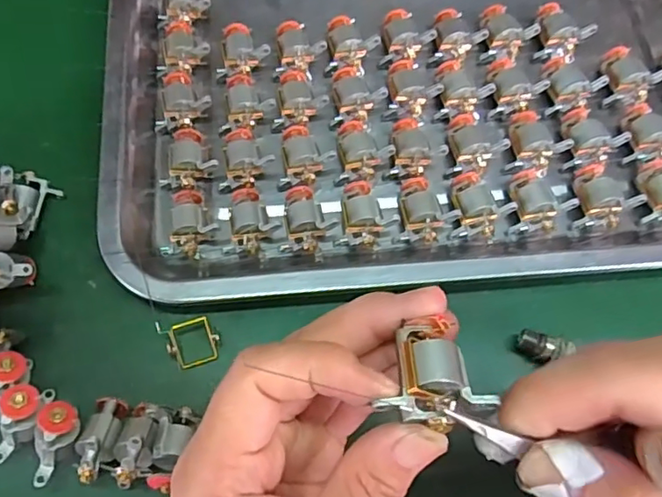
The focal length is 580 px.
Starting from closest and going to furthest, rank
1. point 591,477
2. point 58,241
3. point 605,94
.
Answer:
1. point 591,477
2. point 58,241
3. point 605,94

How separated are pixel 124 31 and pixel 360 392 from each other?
10.22 inches

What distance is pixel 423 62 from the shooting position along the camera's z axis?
0.336 meters

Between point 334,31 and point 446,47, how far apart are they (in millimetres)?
63

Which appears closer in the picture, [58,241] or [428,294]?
[428,294]

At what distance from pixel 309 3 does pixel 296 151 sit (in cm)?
11.2

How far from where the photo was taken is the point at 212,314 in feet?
0.908

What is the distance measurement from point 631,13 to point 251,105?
235 mm

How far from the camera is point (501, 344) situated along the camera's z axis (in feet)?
0.913

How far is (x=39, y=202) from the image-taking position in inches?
11.42

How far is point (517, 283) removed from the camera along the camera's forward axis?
11.14 inches

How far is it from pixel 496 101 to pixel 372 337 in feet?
0.641

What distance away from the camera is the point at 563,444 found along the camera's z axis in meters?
0.152

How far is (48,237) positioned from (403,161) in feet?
0.601

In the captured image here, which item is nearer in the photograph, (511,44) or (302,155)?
(302,155)

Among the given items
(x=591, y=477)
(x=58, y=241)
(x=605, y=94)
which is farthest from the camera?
(x=605, y=94)

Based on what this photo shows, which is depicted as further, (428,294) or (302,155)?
(302,155)

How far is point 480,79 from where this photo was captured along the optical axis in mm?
335

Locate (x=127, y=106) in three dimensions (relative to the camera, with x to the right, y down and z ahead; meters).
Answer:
(-0.108, -0.075, 0.308)

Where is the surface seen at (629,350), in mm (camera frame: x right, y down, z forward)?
(76, 26, 148)

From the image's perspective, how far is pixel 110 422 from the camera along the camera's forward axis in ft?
0.788

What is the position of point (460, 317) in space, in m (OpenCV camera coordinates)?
(0.064, 0.034, 0.284)

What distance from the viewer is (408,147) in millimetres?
299
